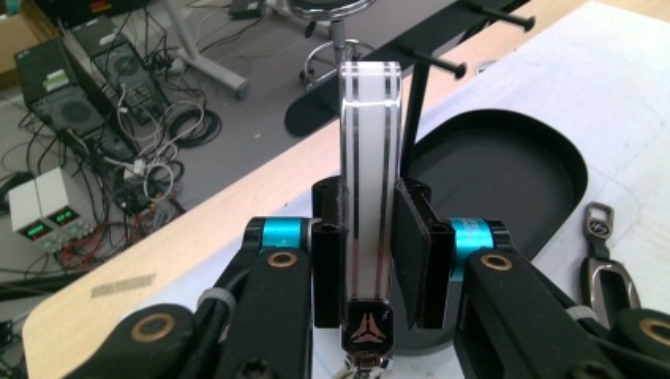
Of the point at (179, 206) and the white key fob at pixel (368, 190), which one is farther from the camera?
the point at (179, 206)
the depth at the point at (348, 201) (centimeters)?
8.8 cm
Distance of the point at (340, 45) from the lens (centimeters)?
132.3 cm
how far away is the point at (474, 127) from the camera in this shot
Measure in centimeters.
40.5 cm
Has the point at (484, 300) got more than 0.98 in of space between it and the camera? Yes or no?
yes
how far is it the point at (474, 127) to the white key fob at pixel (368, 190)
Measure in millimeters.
362 mm
